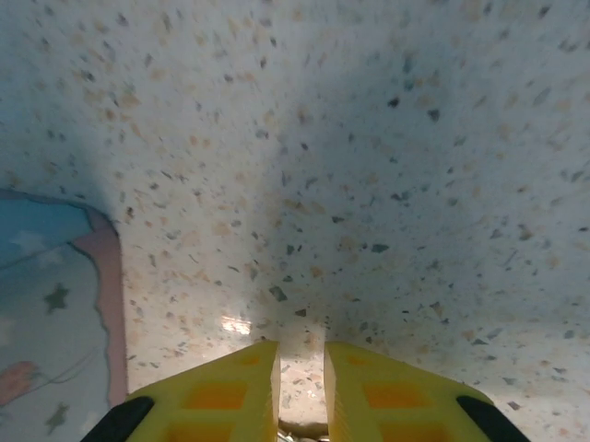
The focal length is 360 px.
**Question:** Find out if the spot at 96,300 is farther than 2 inches from the camera
(Y/N)
**Answer:** Y

**Question:** camera to the spot at 546,144 distance pls
Tell me briefly.
**Answer:** Looks like 2.8 inches.

**Question:** Could you check if the spot at 100,145 is closer to the camera than 5 inches? (Y/N)
**Answer:** Y

**Question:** What's the as-the-crow-flies distance from the spot at 551,202 to the spot at 96,300? Tell me briefly.
**Answer:** Estimated: 4.3 inches.

**Question:** i need the depth for the spot at 551,202
Tell me briefly.
**Answer:** Roughly 2.9 inches.

